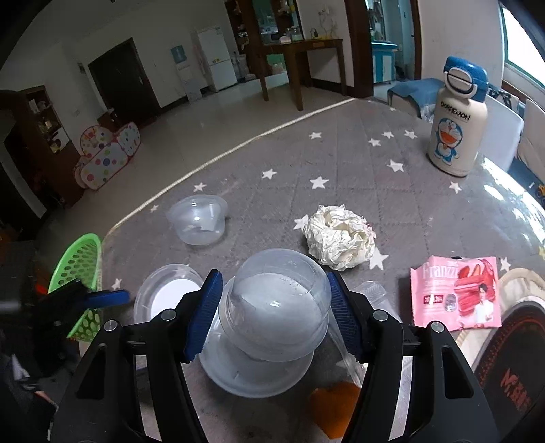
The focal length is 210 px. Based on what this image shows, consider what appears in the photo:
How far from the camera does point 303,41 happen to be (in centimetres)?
154.1

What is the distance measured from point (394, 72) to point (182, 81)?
3.979 meters

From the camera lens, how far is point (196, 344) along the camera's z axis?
68mm

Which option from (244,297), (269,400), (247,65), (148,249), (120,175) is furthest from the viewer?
(247,65)

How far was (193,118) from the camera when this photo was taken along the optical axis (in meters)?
2.697

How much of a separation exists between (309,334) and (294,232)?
133mm

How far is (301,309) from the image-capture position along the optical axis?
98mm

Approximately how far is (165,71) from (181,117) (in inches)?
59.47

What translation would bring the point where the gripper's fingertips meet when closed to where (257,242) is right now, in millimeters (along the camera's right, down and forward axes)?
(-20, -13, 98)

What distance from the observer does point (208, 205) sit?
0.685ft

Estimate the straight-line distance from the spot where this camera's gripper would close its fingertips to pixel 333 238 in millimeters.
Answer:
52

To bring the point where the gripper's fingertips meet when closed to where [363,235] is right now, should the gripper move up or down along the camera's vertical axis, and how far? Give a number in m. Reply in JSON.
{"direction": "up", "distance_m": 0.025}

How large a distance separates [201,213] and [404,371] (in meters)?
0.241

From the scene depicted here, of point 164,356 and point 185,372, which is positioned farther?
point 185,372

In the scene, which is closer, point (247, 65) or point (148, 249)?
point (148, 249)

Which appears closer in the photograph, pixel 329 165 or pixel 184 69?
pixel 329 165

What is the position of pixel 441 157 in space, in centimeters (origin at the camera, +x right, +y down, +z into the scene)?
(24.5, -9.2, 22.5)

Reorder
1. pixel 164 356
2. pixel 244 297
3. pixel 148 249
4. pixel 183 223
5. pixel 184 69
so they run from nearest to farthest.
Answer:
pixel 164 356 < pixel 244 297 < pixel 183 223 < pixel 148 249 < pixel 184 69

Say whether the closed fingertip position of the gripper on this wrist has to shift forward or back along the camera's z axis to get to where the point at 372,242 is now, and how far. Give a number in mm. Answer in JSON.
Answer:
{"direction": "forward", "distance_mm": 24}

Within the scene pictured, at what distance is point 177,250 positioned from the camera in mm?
242

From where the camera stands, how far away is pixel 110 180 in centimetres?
210.7

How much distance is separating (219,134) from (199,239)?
6.844ft

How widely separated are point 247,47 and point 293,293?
4836 millimetres

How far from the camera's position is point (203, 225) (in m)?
0.210

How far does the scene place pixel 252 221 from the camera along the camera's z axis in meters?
0.248

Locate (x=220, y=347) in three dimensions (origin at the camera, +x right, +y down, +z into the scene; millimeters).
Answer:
(-47, 112, 157)

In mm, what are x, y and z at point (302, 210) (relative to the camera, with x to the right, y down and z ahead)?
(33, -12, 244)
